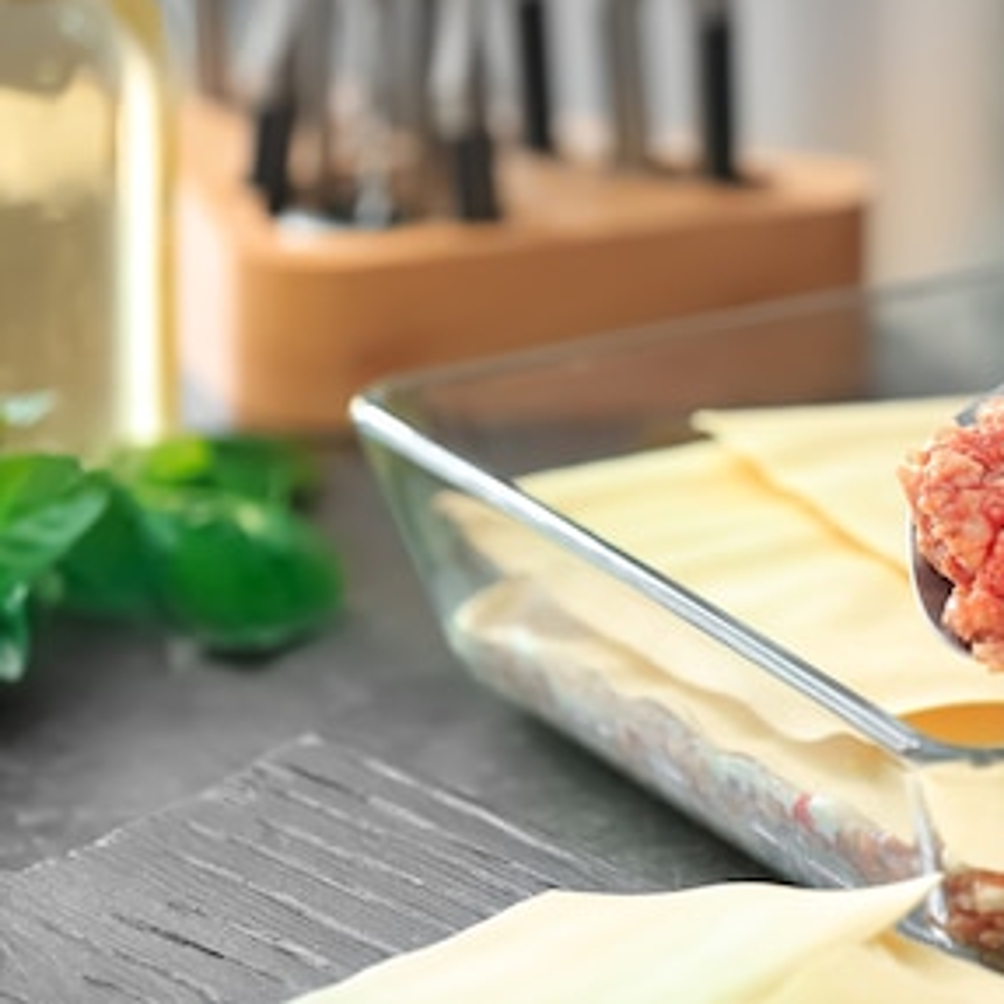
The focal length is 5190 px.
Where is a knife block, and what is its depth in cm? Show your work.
Pixel: (477, 278)
Edges: (183, 306), (862, 222)
Span in pixels = sqrt((862 - 183)^2 + (306 - 222)^2) = 684 px
Real span: about 20.3 cm
Distance = focal length * real span / span in pixels = 5190 * 20.3 / 684 = 154.0 cm
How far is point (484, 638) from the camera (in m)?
1.25
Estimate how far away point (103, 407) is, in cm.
140.9
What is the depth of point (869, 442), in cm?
132.1
